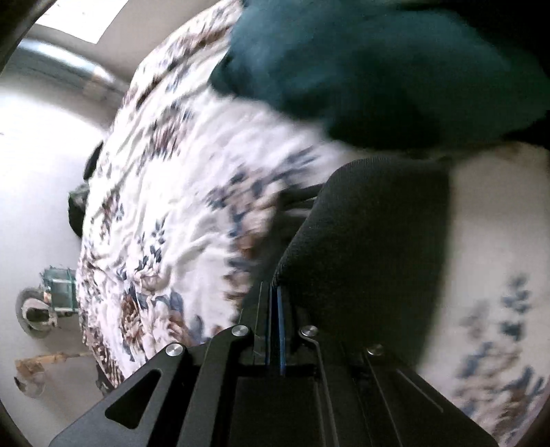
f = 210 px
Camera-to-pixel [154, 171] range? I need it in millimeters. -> 474
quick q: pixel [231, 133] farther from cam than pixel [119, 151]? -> Nope
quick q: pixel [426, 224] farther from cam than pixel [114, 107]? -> Nope
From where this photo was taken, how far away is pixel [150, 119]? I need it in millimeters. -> 565
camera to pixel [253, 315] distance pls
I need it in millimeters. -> 96
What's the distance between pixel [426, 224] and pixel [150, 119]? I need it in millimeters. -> 804
